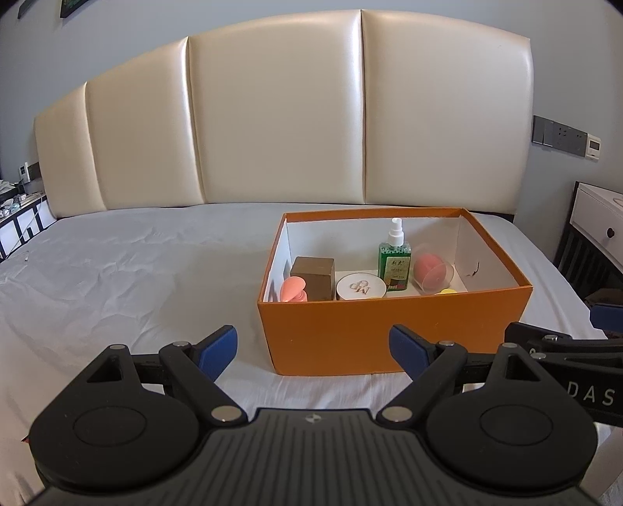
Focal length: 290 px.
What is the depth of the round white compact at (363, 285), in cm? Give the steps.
Real size ≈ 7.0 cm
Edge pixels: (336, 287), (385, 284)
Size in the image = √((385 − 336)² + (287 − 284)²) = 49 px
Distance = focal length × real size / size in the image = 290 × 7.0 / 49 = 41.4 cm
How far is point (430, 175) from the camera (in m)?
0.660
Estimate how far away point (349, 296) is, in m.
0.389
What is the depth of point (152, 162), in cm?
75.5
